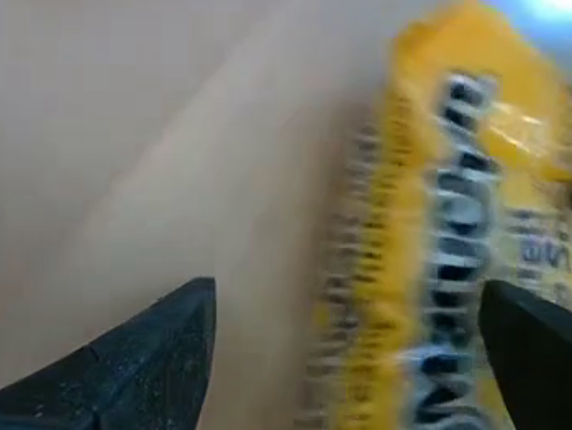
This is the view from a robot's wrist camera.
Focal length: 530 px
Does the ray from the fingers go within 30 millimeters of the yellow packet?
no
